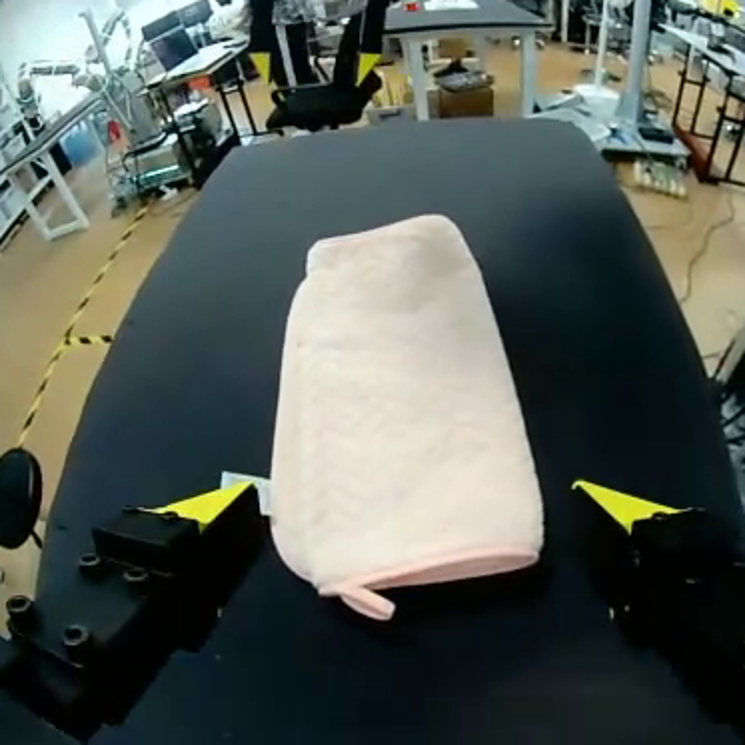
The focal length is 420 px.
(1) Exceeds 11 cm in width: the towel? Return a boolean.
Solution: True
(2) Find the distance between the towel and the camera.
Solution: About 29.6 cm from the camera.
